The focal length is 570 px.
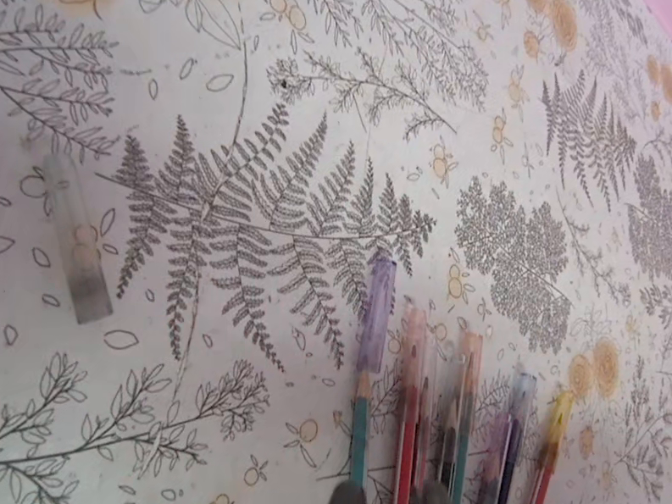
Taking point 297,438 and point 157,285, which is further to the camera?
point 297,438

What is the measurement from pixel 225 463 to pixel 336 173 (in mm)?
112

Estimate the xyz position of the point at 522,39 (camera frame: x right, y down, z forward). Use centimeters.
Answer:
(12.3, -13.1, 35.1)

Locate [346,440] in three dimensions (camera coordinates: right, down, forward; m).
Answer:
(0.006, 0.070, 0.244)

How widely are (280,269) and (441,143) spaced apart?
118 millimetres

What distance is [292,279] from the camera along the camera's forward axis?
231mm

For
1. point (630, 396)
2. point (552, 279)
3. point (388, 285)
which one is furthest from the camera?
point (630, 396)

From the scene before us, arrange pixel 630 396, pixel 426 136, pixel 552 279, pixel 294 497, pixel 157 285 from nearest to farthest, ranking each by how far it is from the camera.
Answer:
pixel 157 285 < pixel 294 497 < pixel 426 136 < pixel 552 279 < pixel 630 396

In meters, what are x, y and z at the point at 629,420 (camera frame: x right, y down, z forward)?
(0.217, 0.115, 0.415)

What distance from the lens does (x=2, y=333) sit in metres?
0.170

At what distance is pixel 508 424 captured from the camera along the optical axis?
309 mm

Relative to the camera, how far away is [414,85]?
11.14 inches

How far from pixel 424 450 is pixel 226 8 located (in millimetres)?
198

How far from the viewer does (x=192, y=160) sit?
8.11 inches

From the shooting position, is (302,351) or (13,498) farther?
(302,351)

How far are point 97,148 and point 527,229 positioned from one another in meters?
0.248

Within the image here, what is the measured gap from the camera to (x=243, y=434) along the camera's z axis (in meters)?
0.215

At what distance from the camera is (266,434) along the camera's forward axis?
0.221 metres

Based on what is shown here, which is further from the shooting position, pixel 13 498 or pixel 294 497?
pixel 294 497

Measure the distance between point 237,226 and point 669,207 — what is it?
44.6 cm

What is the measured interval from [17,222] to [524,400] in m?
0.258

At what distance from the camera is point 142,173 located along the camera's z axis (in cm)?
19.5

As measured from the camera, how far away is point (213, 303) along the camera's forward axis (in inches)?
8.25
